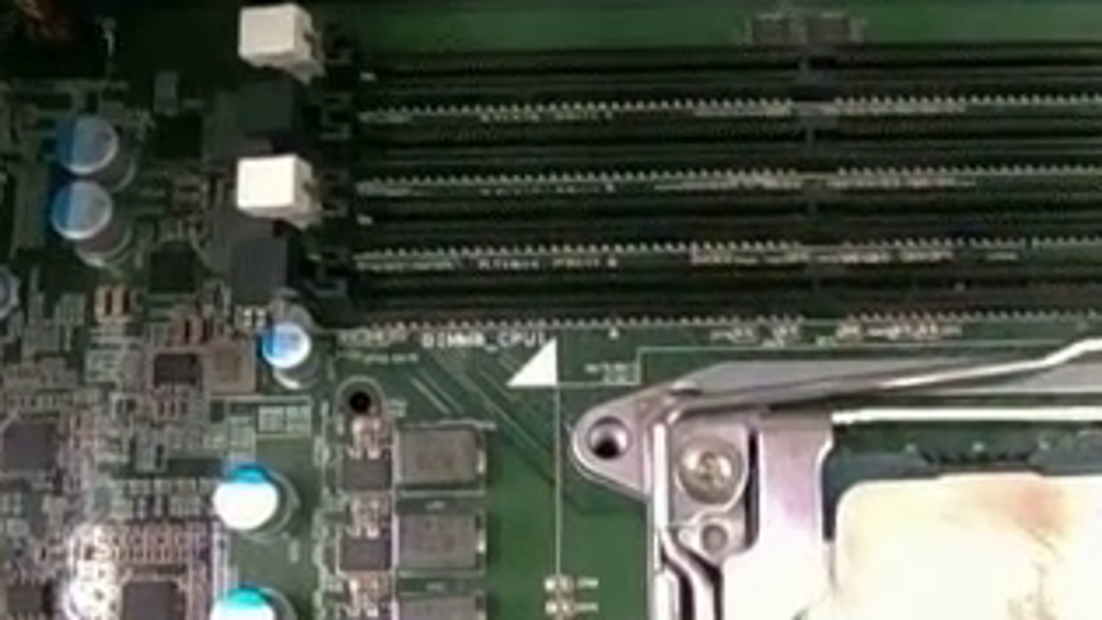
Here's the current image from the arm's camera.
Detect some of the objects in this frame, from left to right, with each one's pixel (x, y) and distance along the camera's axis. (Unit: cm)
- cylindrical capacitor: [85, 215], 17.6 cm
- cylindrical capacitor: [92, 148], 17.8 cm
- cylindrical capacitor: [250, 499], 16.9 cm
- cylindrical capacitor: [288, 348], 17.3 cm

